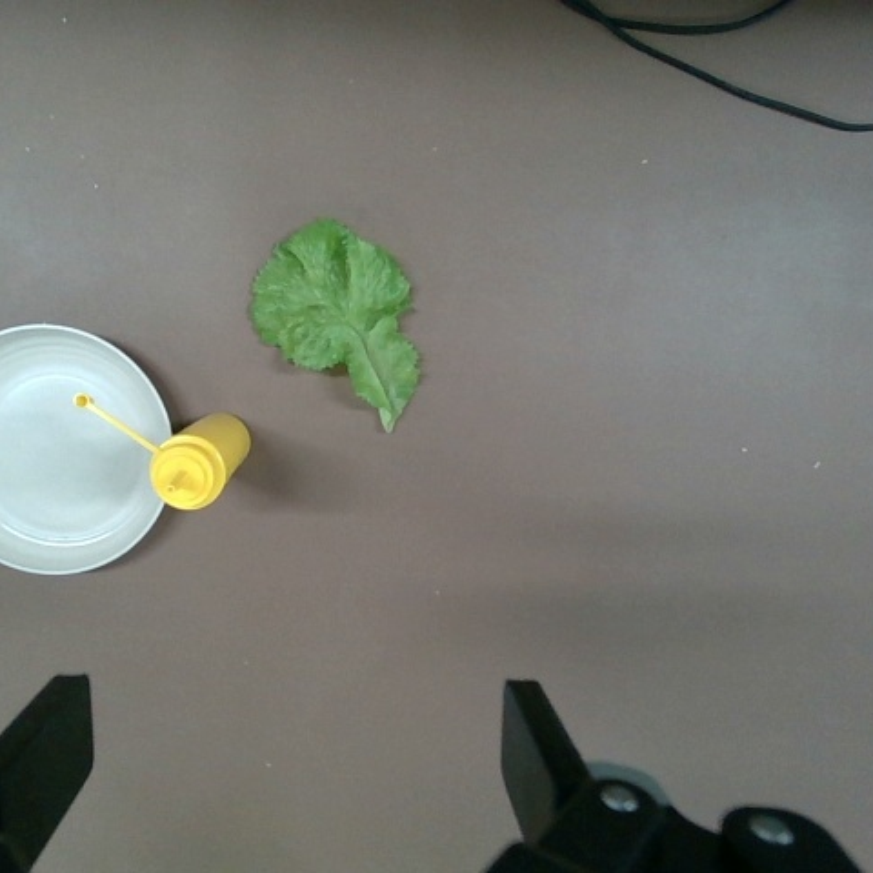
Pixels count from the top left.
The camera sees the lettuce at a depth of 549 mm.
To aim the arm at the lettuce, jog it 5 mm right and 115 mm up.
